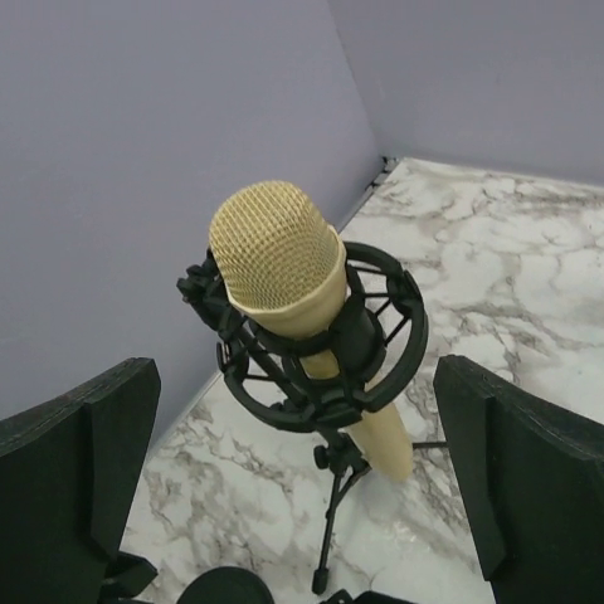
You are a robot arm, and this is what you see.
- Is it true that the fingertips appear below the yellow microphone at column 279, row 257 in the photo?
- yes
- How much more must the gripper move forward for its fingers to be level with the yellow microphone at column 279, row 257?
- 4.0 cm
